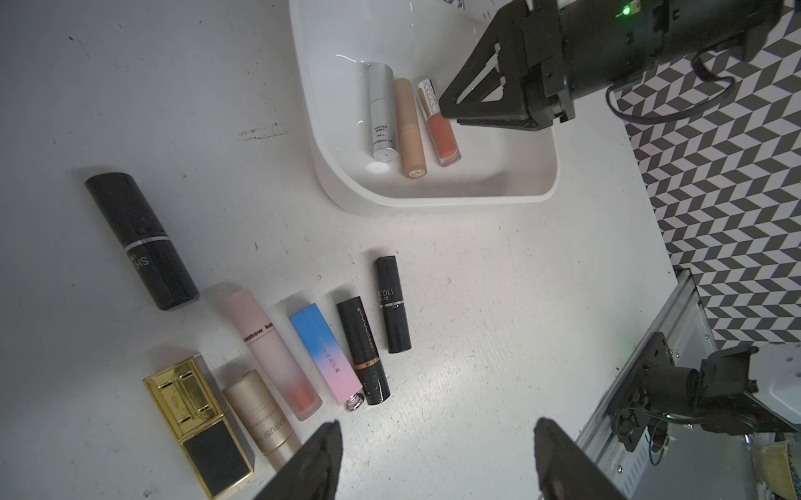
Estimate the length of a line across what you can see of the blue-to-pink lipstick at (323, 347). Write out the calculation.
True span ≈ 7.2 cm
Edges: (301, 309), (352, 398)
Apparent span = √((352 − 301)² + (398 − 309)²) = 103 px
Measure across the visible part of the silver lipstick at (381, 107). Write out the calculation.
True span ≈ 9.3 cm
Edges: (379, 62), (385, 161)
Apparent span = √((385 − 379)² + (161 − 62)²) = 99 px
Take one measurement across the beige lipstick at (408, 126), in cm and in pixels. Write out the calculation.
True span ≈ 9.4 cm
Edges: (403, 77), (415, 178)
Apparent span = √((415 − 403)² + (178 − 77)²) = 102 px
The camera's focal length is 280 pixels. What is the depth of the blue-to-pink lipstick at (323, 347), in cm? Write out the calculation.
Depth = focal length × true span ÷ apparent span = 280 × 7.2 ÷ 103 = 19.6 cm
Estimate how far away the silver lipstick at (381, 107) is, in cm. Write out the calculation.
Depth = focal length × true span ÷ apparent span = 280 × 9.3 ÷ 99 = 26.3 cm
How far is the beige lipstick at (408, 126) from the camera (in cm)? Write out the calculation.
Depth = focal length × true span ÷ apparent span = 280 × 9.4 ÷ 102 = 25.8 cm
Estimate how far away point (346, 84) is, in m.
0.258
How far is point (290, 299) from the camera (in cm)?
21.4
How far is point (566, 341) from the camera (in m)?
0.372
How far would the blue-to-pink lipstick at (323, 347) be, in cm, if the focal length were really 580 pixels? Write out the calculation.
Depth = focal length × true span ÷ apparent span = 580 × 7.2 ÷ 103 = 40.5 cm
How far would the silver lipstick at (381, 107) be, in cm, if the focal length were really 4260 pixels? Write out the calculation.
Depth = focal length × true span ÷ apparent span = 4260 × 9.3 ÷ 99 = 400.2 cm
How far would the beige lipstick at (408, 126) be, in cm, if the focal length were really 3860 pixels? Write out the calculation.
Depth = focal length × true span ÷ apparent span = 3860 × 9.4 ÷ 102 = 355.7 cm
